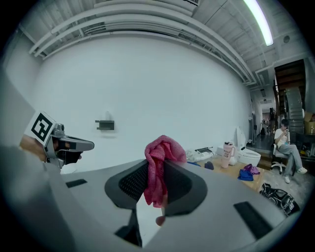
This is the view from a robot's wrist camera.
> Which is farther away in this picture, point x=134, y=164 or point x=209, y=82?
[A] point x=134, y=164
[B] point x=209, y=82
B
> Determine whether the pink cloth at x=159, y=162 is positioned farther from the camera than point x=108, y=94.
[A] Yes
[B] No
B
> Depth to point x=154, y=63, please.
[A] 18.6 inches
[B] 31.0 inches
B
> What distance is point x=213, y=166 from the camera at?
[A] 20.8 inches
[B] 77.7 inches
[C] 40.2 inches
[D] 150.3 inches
A
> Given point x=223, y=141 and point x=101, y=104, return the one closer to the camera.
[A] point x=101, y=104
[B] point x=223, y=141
A
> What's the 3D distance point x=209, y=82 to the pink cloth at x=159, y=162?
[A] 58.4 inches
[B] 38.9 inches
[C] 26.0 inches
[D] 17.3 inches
A
